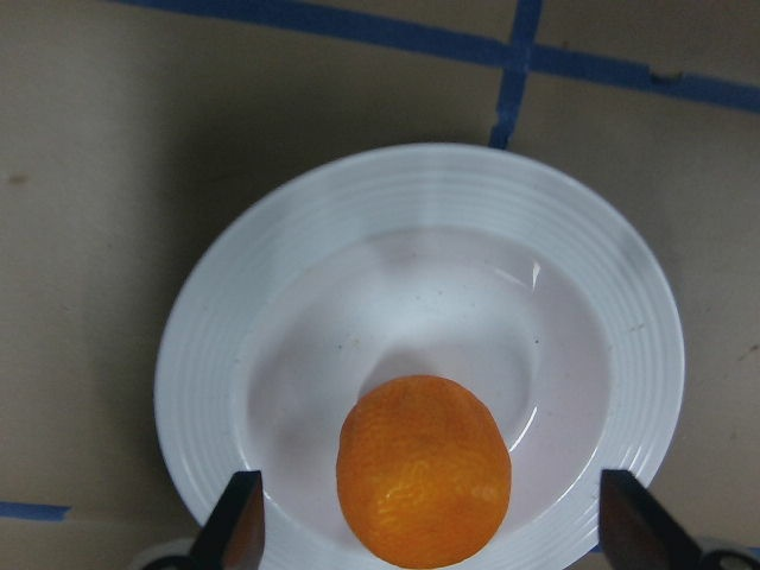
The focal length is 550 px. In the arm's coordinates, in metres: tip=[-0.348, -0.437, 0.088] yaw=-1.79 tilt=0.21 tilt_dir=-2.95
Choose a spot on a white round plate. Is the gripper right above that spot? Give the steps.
White round plate: at (463, 264)
Going straight down, the gripper lands at: (392, 348)
Error right in the picture ≈ 0.030 m
Error up in the picture ≈ 0.041 m
Picture right, in the arm's axes = (cos(yaw), sin(yaw)) = (cos(-1.79), sin(-1.79)) = (-0.217, -0.976)
Picture up, in the arm's axes = (-sin(yaw), cos(yaw)) = (0.976, -0.217)
Move = error right · picture right + error up · picture up = 0.030 · (-0.217, -0.976) + 0.041 · (0.976, -0.217) = (0.034, -0.038) m
Goal = tip + move = (-0.348, -0.437) + (0.034, -0.038) = (-0.314, -0.475) m
Distance to move = √(0.034² + (-0.038)²) = 0.051 m
Lined up (within 0.02 m)? 0.051 ≥ 0.02, so no
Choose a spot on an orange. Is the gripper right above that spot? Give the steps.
Orange: at (423, 469)
Going straight down, the gripper lands at: (392, 348)
Error right in the picture ≈ 0.004 m
Error up in the picture ≈ -0.020 m
Picture right, in the arm's axes = (cos(yaw), sin(yaw)) = (cos(-1.79), sin(-1.79)) = (-0.217, -0.976)
Picture up, in the arm's axes = (-sin(yaw), cos(yaw)) = (0.976, -0.217)
Move = error right · picture right + error up · picture up = 0.004 · (-0.217, -0.976) + (-0.020) · (0.976, -0.217) = (-0.020, 0.000) m
Goal = tip + move = (-0.348, -0.437) + (-0.020, 0.000) = (-0.368, -0.437) m
Distance to move = √((-0.020)² + 0.000²) = 0.02000 m
Lined up (within 0.02 m)? 0.02000 ≥ 0.02, so no
